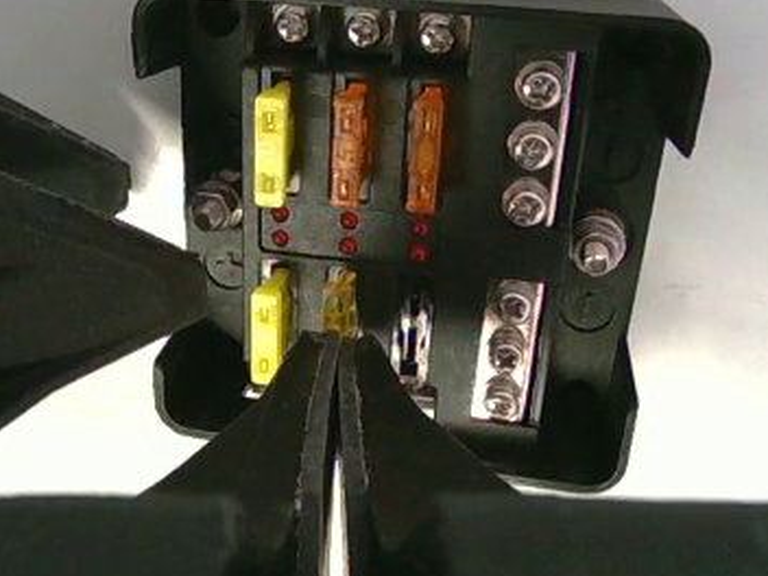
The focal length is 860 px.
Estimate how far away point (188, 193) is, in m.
0.16
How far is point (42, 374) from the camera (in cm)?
13.0
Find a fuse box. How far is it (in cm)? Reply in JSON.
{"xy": [422, 156], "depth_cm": 13.8}
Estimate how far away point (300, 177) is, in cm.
15.0
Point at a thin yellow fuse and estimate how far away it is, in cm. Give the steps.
Position in the image: (271, 105)
Edge pixels: (273, 86), (273, 206)
Size in the image = 206 - 86 = 120 px
Actual size ≈ 2.1 cm
Depth = focal length × actual size / size in the image = 860 × 2.1 / 120 = 15.1 cm
